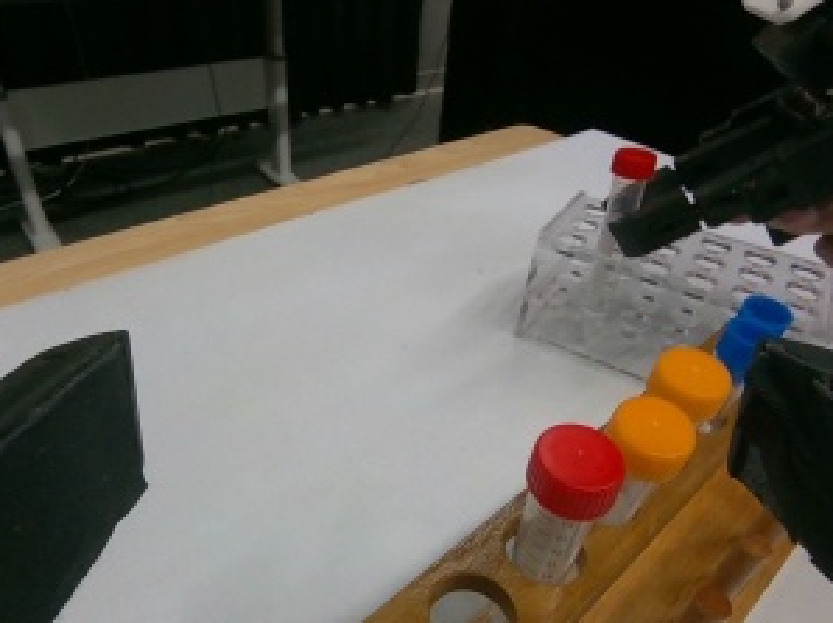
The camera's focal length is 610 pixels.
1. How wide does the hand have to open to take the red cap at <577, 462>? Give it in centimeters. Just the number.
2.0
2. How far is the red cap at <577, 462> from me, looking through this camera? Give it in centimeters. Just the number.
13.7
